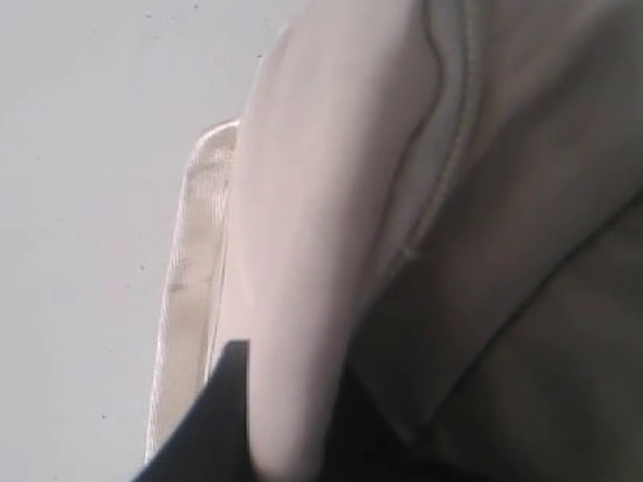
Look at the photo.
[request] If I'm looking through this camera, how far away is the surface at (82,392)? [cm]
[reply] About 31.6 centimeters
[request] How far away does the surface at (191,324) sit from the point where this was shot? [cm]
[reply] About 31.5 centimeters
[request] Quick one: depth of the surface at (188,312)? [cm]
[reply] About 31.7 centimeters
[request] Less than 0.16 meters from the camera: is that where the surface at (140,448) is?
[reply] Nope
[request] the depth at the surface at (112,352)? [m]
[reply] About 0.319 meters
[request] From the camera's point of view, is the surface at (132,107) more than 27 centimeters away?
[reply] Yep
